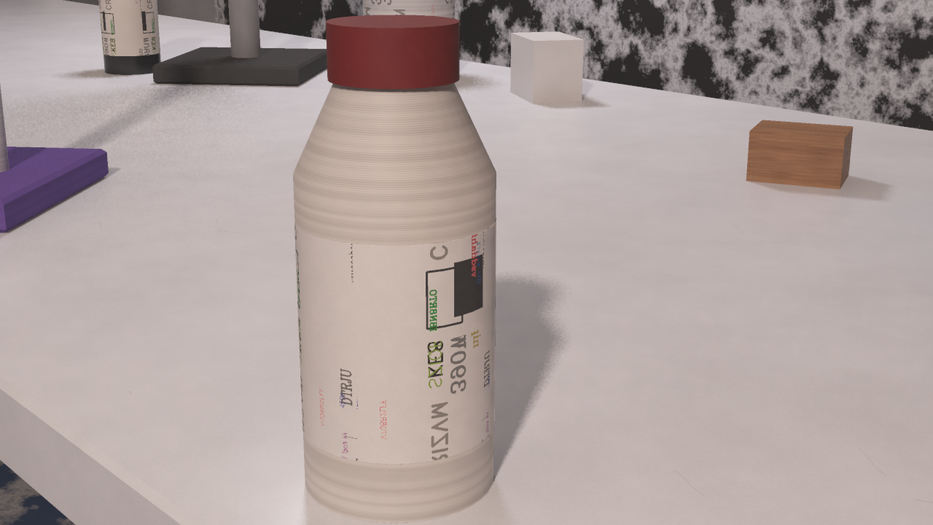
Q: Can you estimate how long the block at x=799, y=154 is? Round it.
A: 5 centimeters
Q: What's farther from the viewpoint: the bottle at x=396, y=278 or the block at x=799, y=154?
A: the block
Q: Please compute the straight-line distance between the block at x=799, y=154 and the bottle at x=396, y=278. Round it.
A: 39 centimeters
